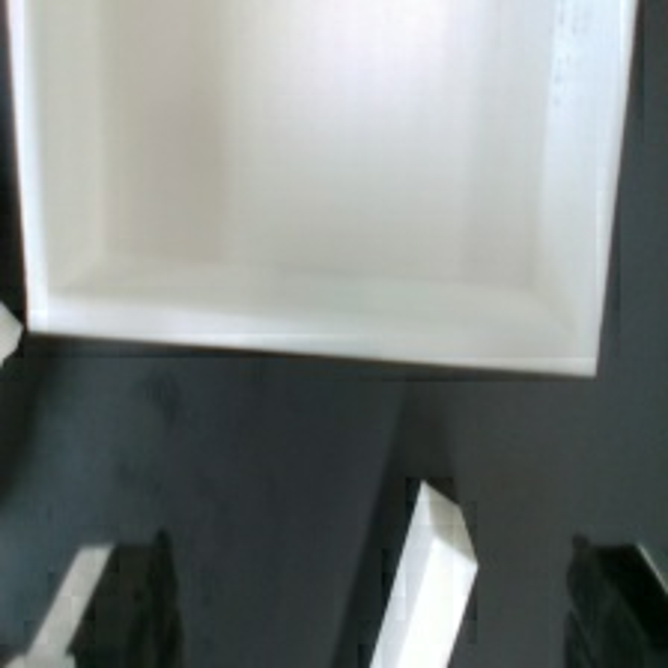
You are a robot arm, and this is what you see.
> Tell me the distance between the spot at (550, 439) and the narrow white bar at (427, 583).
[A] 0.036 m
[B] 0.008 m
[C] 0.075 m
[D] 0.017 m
C
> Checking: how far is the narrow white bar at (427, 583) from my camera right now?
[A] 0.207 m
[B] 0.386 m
A
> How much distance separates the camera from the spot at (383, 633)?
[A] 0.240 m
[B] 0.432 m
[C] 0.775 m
A
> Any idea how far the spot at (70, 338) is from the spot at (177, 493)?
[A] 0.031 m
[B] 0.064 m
B
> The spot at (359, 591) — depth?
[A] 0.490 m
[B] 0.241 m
B
